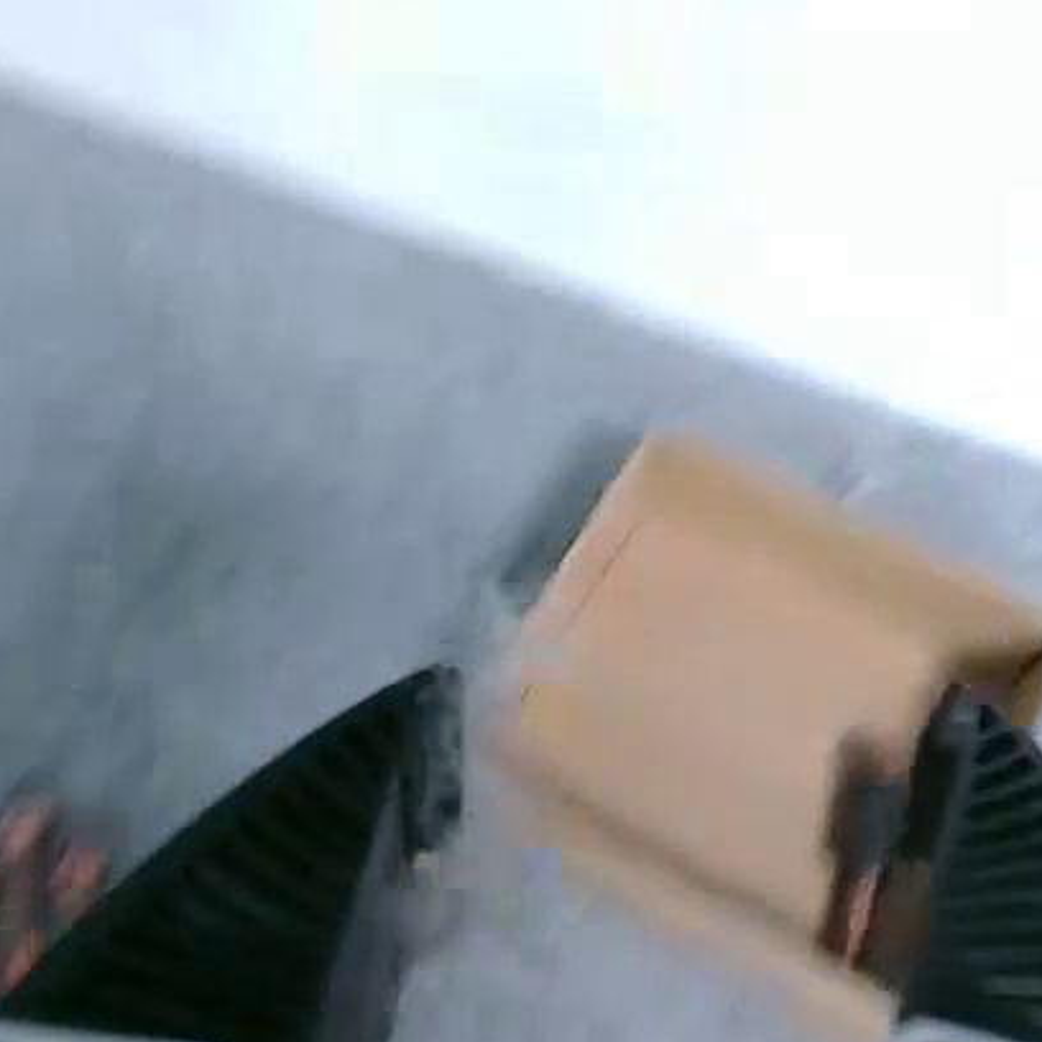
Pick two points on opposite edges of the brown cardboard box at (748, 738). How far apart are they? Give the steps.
Real size ≈ 15.2 cm
Edge pixels: (658, 916), (858, 525)
Size in pixels = sqrt((858 - 658)^2 + (916 - 525)^2) = 439 px
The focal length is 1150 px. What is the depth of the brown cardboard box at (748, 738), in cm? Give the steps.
Distance from the camera = focal length * real size / size in pixels = 1150 * 15.2 / 439 = 39.8 cm
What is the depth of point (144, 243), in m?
0.530
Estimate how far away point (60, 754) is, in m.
0.388
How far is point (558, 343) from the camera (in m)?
0.508
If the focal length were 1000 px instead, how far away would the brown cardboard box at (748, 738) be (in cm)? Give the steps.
Distance from the camera = focal length * real size / size in pixels = 1000 * 15.2 / 439 = 34.6 cm
